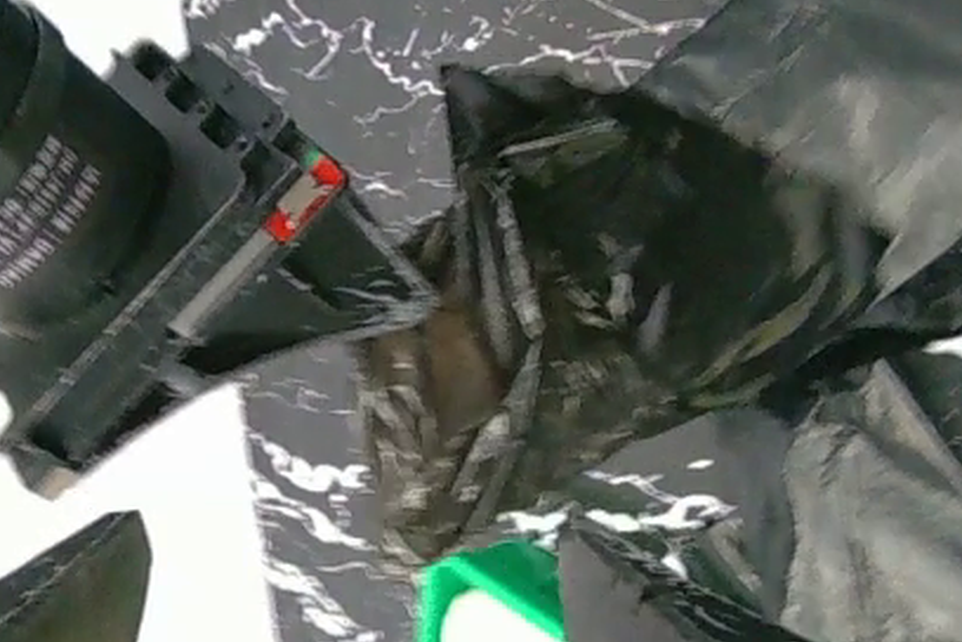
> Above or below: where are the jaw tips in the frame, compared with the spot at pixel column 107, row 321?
below
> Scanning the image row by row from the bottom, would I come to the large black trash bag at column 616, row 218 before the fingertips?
no
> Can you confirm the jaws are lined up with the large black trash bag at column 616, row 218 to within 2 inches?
no
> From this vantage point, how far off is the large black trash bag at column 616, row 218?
11.0 inches
